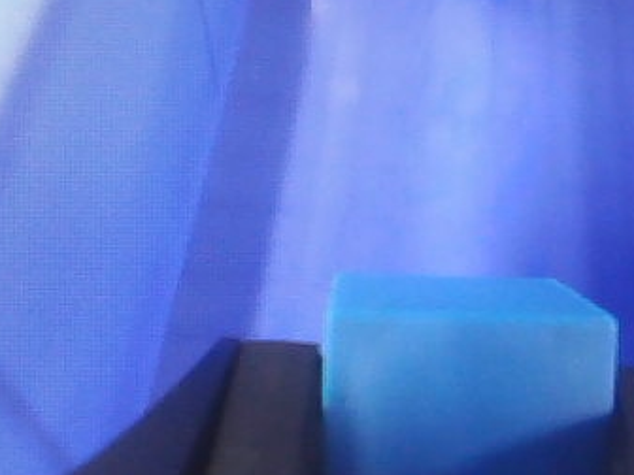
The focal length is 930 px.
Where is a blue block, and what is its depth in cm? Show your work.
Location: (468, 387)
Edge pixels: (328, 436), (607, 442)
Apparent size = √((607 − 328)² + (442 − 436)²) = 279 px
Real size ≈ 3.1 cm
Distance = focal length × real size / apparent size = 930 × 3.1 / 279 = 10.3 cm
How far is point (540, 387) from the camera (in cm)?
10.2
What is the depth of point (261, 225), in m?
0.383
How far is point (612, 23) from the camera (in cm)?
47.4
